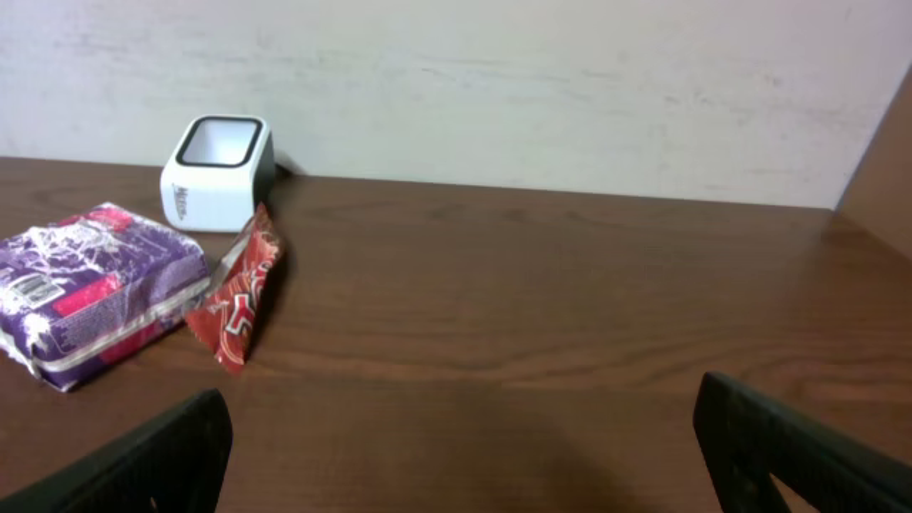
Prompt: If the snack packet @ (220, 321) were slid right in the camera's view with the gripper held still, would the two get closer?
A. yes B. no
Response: A

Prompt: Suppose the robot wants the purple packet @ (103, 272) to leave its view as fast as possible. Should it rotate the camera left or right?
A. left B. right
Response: B

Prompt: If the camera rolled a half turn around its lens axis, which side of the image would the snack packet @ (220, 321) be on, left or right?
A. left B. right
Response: B

